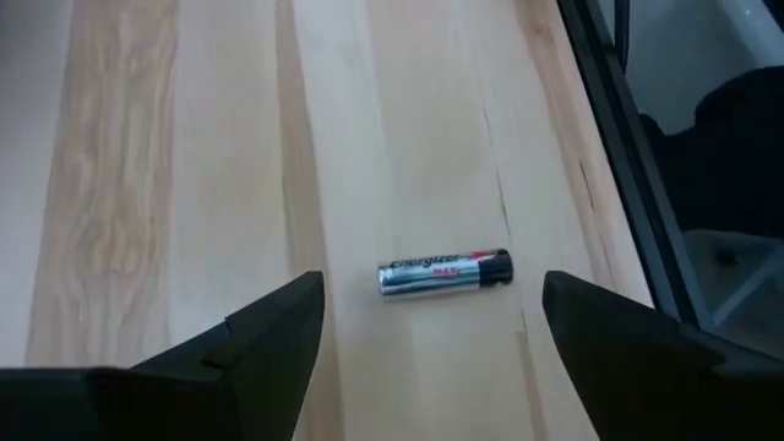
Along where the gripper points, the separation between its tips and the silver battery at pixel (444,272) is 3.4 cm.
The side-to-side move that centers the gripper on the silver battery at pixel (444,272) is 0.7 cm right.
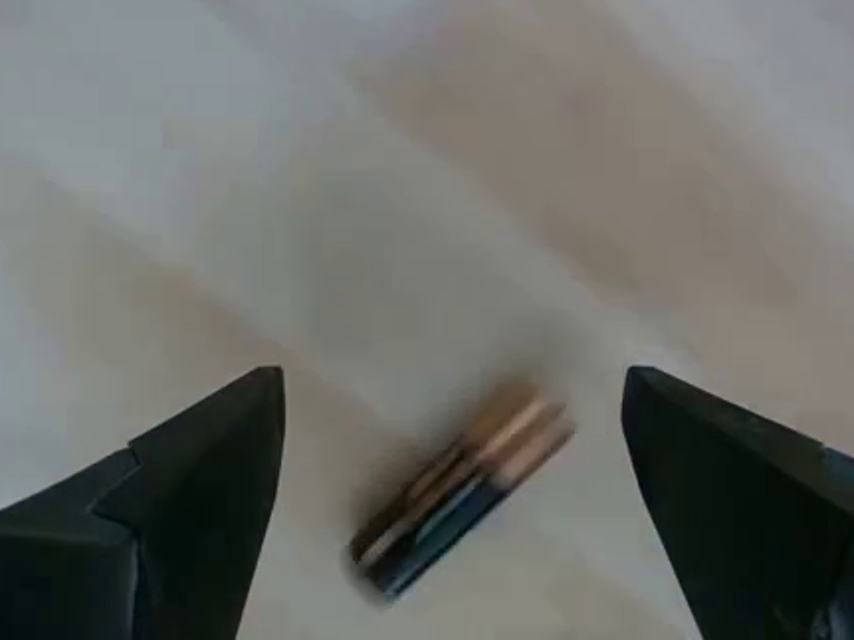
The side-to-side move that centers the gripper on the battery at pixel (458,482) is 0.2 cm right.
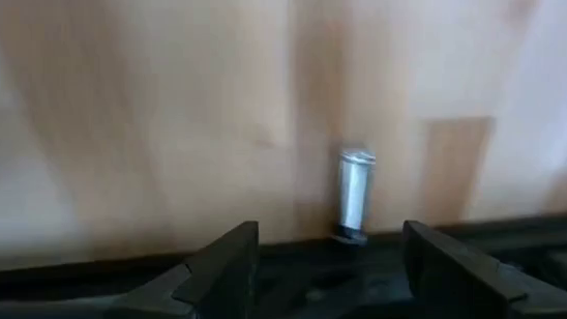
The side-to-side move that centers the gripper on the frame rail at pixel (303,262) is 0.7 cm left.
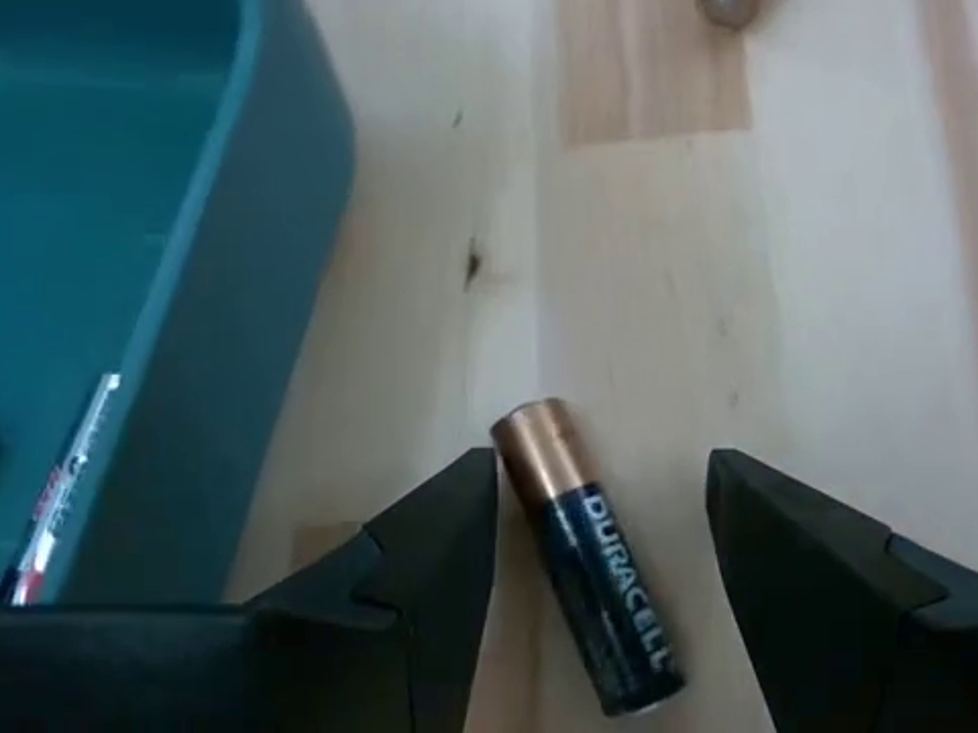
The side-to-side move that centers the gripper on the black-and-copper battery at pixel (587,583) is 0.3 cm left.
